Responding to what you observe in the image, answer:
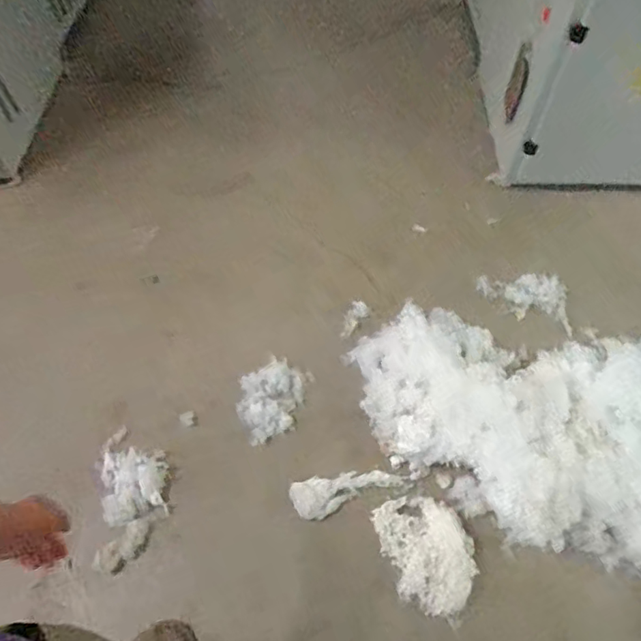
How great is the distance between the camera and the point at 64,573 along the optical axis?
129.3 centimetres

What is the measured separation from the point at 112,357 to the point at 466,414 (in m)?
1.156

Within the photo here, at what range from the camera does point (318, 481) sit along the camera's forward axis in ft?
4.515

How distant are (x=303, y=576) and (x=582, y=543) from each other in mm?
697

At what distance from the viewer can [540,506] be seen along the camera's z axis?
1236mm

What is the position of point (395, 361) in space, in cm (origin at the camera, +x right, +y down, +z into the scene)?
(20.9, 11.6, 148.6)

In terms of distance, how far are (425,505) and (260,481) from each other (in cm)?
43.8

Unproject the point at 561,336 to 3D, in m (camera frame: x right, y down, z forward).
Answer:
(0.747, 0.050, 1.641)

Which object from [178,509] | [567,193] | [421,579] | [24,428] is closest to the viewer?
[421,579]

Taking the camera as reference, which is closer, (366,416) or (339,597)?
(339,597)

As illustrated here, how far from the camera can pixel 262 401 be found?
1.507 m

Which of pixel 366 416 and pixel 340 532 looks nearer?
pixel 340 532

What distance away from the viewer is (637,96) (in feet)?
5.681

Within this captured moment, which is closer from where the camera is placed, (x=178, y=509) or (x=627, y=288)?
(x=178, y=509)

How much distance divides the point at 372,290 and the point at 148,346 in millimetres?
840

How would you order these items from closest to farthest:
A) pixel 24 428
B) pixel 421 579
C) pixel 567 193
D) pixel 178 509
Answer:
pixel 421 579
pixel 178 509
pixel 24 428
pixel 567 193

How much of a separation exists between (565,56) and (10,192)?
77.92 inches

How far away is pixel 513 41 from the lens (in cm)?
168.7

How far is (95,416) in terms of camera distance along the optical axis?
1.651 meters

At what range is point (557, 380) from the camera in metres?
1.422

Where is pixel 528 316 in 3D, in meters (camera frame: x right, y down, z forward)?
(0.657, -0.014, 1.671)

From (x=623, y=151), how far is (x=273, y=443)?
1.605 m

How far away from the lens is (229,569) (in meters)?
1.321
